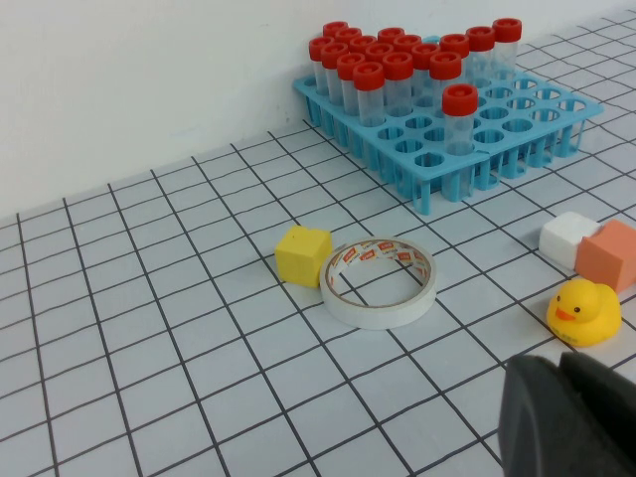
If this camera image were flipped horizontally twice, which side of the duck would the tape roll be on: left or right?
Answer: left
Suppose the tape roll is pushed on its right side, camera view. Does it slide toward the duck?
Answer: no
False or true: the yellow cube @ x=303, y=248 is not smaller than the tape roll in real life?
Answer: false
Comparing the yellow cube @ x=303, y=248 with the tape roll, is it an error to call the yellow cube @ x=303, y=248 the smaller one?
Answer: no
